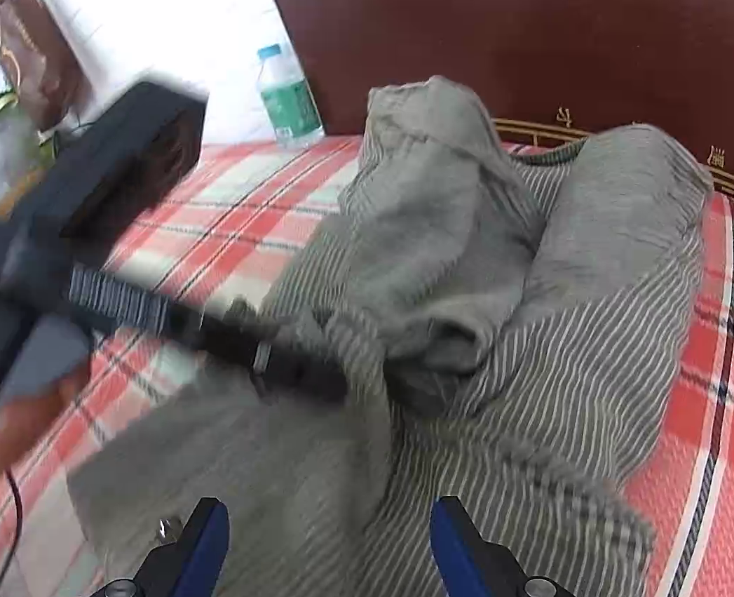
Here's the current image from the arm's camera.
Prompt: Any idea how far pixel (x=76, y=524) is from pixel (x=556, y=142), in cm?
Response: My estimate is 53.4 centimeters.

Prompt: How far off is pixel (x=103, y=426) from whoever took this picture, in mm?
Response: Its depth is about 269 millimeters.

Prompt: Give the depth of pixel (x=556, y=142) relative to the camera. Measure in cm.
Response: Roughly 40.3 centimeters from the viewpoint.

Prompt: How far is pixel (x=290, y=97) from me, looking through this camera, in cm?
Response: 54.4 centimeters from the camera.

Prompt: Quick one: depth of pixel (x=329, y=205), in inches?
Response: It's roughly 16.1 inches from the lens.

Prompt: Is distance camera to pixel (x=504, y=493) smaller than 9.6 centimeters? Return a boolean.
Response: false

